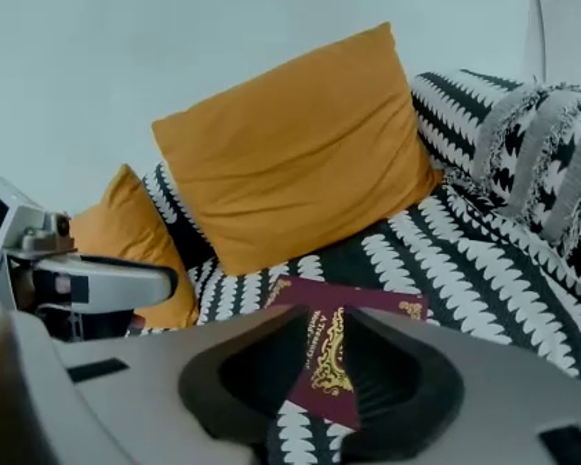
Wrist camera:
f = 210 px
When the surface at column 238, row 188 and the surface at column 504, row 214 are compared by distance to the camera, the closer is the surface at column 504, row 214.
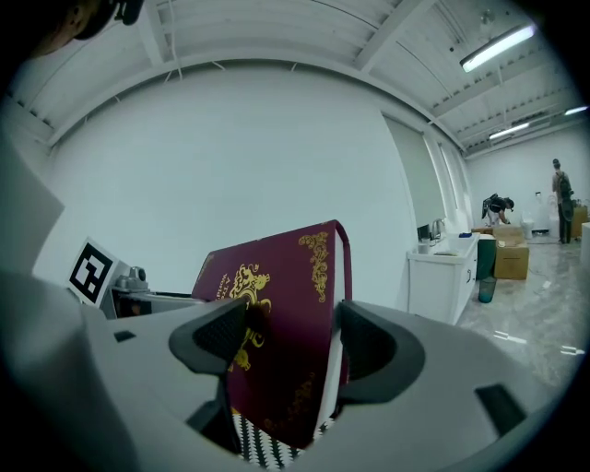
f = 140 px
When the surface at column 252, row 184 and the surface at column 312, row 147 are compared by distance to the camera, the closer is the surface at column 252, row 184.
